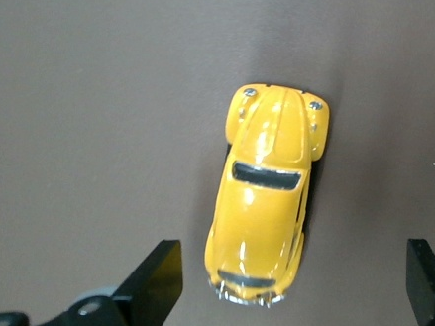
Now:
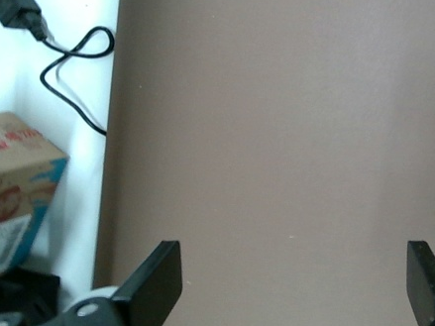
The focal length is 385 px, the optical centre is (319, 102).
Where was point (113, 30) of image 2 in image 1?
out of view
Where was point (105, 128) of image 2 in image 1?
out of view
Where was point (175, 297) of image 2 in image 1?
on the gripper
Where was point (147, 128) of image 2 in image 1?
out of view
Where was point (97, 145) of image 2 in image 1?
out of view
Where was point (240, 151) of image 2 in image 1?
out of view
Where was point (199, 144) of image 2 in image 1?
out of view
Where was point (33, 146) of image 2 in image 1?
out of view
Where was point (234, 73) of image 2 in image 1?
out of view
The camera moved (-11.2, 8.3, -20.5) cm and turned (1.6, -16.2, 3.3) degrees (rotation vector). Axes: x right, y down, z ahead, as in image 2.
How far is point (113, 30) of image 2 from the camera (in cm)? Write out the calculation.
Match in image 1: out of view, so can't triangulate
Depth ≈ 50.2 cm
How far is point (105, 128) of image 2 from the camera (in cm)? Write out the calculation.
Match in image 1: out of view, so can't triangulate
Depth ≈ 51.7 cm
